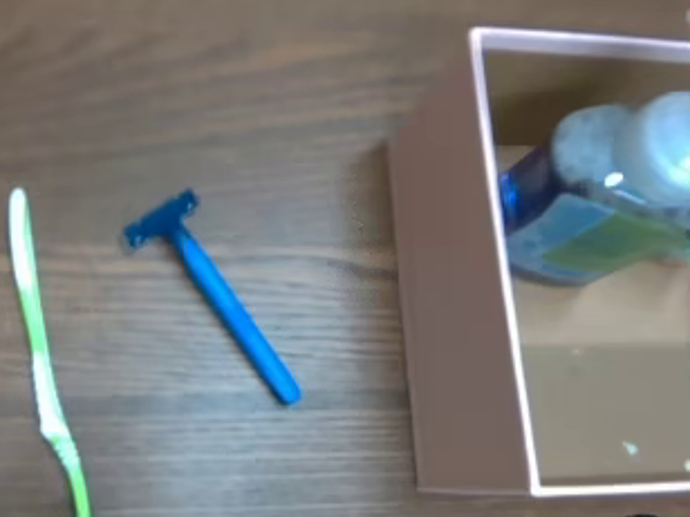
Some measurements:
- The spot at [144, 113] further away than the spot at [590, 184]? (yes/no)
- yes
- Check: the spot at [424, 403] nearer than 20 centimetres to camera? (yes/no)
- no
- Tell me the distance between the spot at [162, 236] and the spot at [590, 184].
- Roughly 19.3 centimetres in a straight line.
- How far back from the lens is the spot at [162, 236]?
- Somewhere near 35.0 centimetres.
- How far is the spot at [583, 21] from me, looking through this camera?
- The spot at [583, 21] sits about 46.8 centimetres away.
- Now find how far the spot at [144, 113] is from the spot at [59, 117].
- 4.3 centimetres or so.
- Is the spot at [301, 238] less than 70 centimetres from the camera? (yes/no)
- yes
